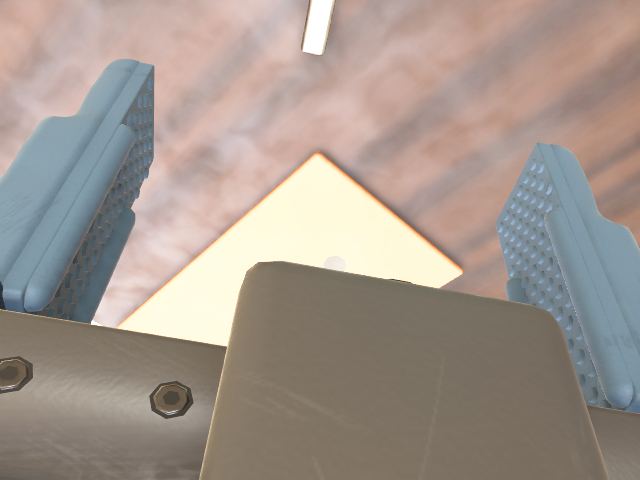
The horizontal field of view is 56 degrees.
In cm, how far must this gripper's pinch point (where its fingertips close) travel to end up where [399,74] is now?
16.4

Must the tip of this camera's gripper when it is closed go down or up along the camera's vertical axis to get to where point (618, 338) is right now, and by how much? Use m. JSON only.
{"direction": "down", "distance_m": 0.040}

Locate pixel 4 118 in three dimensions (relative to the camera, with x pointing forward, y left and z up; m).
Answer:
(0.334, 0.174, 0.067)

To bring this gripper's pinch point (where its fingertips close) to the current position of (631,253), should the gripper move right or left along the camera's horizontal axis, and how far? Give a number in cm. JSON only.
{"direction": "right", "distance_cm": 5.8}

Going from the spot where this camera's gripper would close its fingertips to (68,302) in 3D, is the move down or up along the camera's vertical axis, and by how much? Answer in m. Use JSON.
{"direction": "down", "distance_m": 0.035}

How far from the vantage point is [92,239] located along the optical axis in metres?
0.117

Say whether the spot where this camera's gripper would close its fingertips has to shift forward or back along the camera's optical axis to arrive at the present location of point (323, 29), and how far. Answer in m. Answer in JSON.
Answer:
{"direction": "forward", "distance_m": 0.130}

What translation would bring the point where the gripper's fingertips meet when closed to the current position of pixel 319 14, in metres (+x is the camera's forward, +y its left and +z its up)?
(0.125, 0.005, 0.082)

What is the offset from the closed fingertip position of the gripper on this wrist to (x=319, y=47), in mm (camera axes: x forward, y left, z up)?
(136, 5, 70)

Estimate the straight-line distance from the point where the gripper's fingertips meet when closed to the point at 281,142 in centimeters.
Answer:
18.3

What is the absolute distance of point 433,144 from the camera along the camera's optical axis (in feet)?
1.086

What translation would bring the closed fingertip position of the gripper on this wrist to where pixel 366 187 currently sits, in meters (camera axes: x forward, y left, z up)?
(0.197, -0.022, 0.007)

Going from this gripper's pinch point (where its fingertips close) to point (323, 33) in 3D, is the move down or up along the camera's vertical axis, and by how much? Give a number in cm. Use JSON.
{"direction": "up", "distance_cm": 7.5}

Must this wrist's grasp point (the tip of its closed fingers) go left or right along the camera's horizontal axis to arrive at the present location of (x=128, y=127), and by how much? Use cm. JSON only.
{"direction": "left", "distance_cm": 4.4}

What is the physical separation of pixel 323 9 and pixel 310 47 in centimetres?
2.0

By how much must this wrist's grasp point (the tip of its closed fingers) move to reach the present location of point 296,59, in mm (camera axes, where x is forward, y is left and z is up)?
(146, 17, 67)

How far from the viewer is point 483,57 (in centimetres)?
29.6

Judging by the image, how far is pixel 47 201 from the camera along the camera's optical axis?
0.101m
